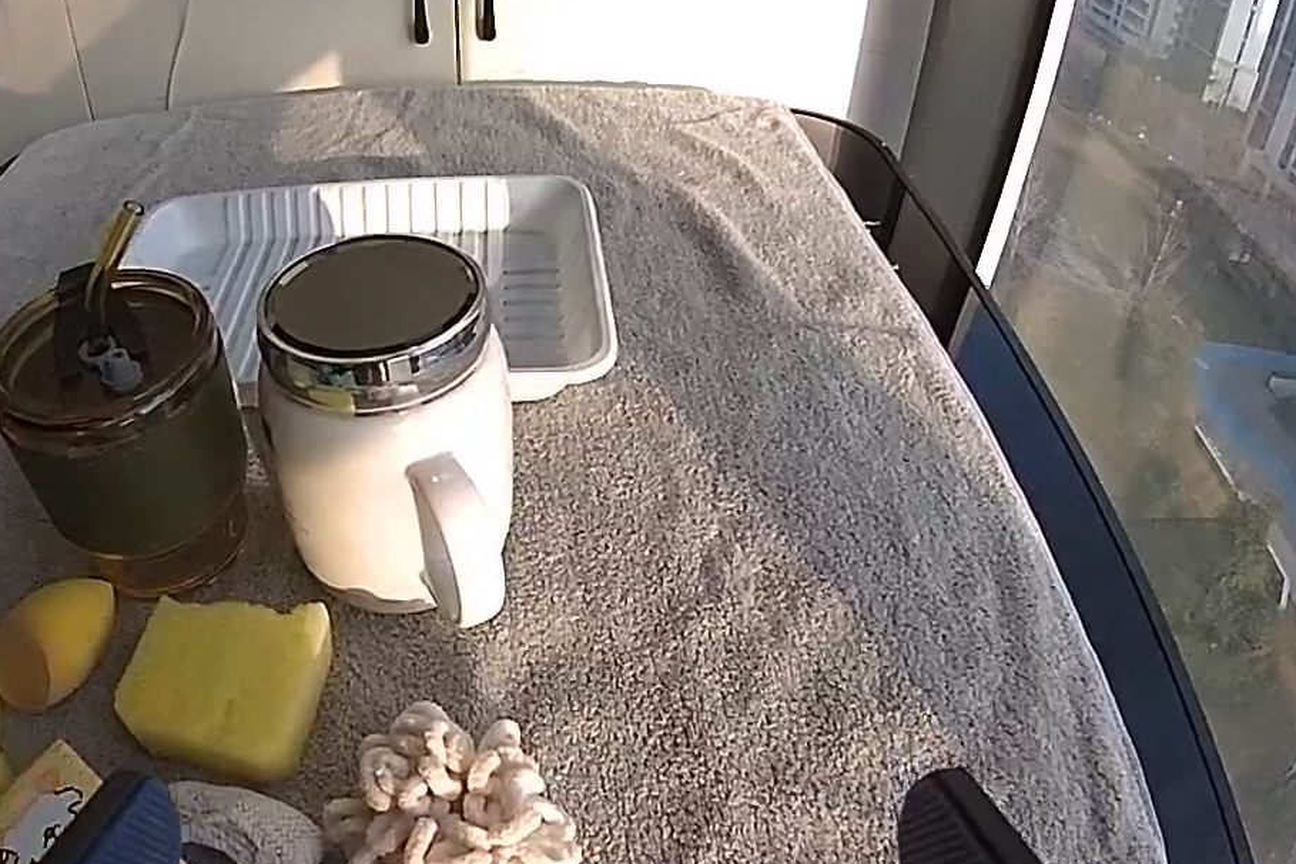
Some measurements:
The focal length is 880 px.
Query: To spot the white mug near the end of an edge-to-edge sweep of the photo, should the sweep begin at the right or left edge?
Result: right
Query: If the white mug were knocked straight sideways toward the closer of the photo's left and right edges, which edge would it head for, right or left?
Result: left
